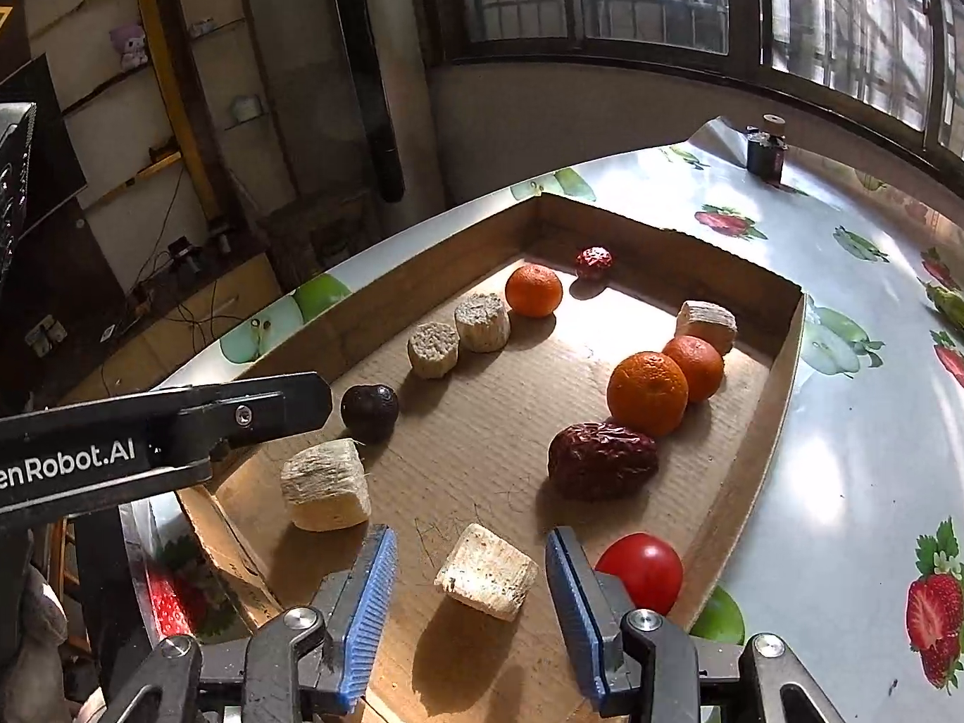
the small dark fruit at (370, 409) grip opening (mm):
26
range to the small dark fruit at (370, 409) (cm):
18.7
